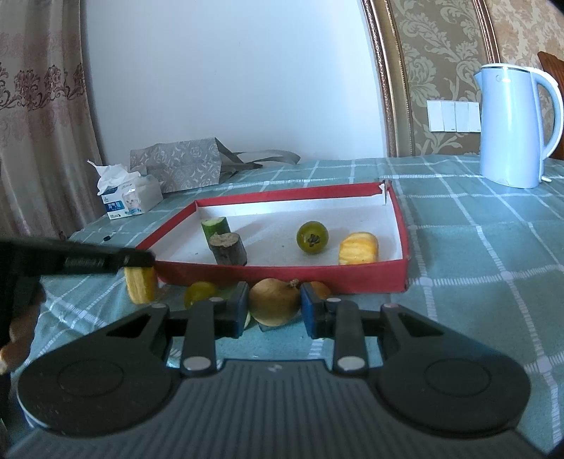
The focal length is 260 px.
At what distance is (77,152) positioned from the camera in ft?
3.05

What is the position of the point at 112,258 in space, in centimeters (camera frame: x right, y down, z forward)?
(-11.8, 2.5, 16.5)

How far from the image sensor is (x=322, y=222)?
0.35 m

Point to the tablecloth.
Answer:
[476,254]

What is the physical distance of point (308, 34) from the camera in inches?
25.91

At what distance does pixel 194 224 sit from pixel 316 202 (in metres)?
0.20

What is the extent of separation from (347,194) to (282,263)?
0.16 meters

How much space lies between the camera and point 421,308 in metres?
0.18

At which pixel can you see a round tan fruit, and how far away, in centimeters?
[273,300], 12.8 centimeters

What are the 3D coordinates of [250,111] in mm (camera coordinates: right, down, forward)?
(-82, -381, 824)

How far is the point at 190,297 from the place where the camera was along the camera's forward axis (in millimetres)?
216

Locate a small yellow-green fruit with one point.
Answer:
(201, 293)

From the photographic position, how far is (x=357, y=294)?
0.21 m

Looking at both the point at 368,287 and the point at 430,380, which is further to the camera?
the point at 368,287

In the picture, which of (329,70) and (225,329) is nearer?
(225,329)

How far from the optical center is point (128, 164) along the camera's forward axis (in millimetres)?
1070

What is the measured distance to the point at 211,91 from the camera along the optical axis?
32.49 inches

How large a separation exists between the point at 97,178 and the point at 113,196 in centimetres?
74.2

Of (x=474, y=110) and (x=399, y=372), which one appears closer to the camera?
(x=399, y=372)

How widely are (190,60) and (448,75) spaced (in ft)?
2.81
